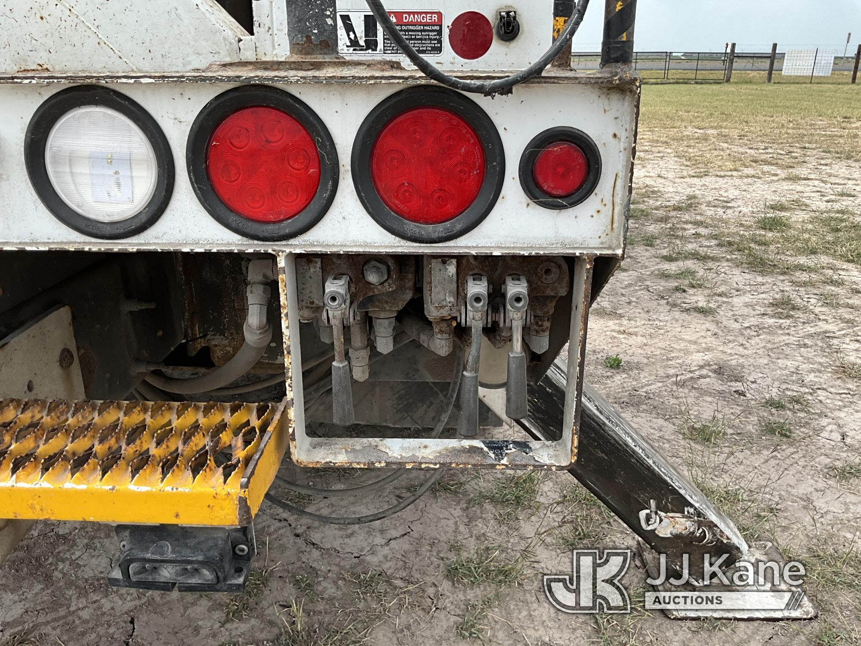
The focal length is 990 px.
est. length of the hydraulic control lever near [474, 355] ... 15.2 centimetres.
the black rubber light grommet near [43, 176] width estimate ... 13.7 centimetres.
the hydraulic control lever near [474, 355] distance from viewpoint ... 92.3 centimetres.
farther from camera (the steel outrigger arm vs the round clear backup light near [98, 161]) ... The steel outrigger arm.
distance camera to the corroded metal bracket ... 93.2 centimetres.
the corroded metal bracket breadth ... 26.3 centimetres.
